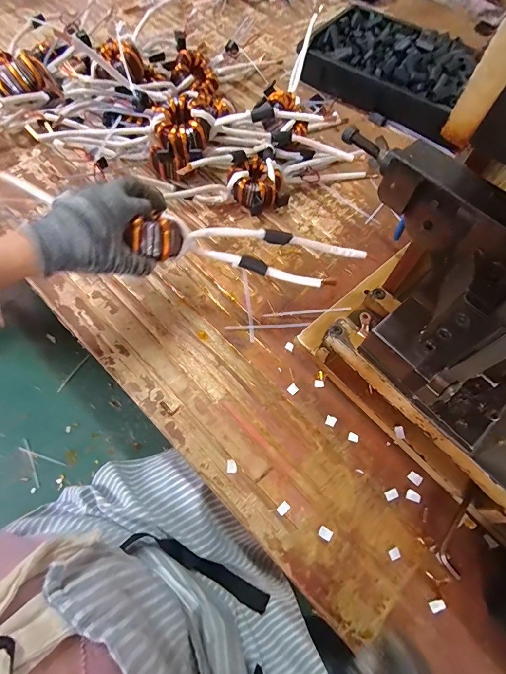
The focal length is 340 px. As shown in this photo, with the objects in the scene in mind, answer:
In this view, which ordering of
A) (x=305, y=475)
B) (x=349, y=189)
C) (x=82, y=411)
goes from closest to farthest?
(x=305, y=475), (x=349, y=189), (x=82, y=411)

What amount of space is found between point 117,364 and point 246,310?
0.174 meters

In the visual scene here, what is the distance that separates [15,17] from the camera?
2.320ft

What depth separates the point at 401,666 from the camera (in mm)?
251

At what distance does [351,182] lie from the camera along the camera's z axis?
57.7 centimetres

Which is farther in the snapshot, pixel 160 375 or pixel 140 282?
pixel 140 282

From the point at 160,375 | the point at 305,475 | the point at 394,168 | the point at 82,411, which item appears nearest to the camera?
the point at 394,168

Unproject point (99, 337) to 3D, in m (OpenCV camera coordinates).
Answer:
(-0.192, 0.000, 0.427)

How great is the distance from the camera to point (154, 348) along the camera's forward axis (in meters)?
0.428

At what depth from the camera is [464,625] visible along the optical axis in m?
0.316

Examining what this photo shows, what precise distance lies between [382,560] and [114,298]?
42.7cm

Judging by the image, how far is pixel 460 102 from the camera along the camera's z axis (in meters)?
0.166

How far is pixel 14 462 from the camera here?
96.2 centimetres

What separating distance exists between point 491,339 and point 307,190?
42.3 centimetres

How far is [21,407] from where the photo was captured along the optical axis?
103.0 cm

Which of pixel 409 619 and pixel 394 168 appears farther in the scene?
pixel 409 619

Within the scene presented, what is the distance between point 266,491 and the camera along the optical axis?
364mm

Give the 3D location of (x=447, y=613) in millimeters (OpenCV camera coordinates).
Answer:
(181, 258, 321)

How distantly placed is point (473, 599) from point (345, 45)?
84.8 cm

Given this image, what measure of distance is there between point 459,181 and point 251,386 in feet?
0.934

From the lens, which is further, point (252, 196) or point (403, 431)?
point (252, 196)

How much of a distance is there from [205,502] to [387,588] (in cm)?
21.9

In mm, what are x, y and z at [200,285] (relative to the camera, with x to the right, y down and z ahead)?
(-72, -70, 472)
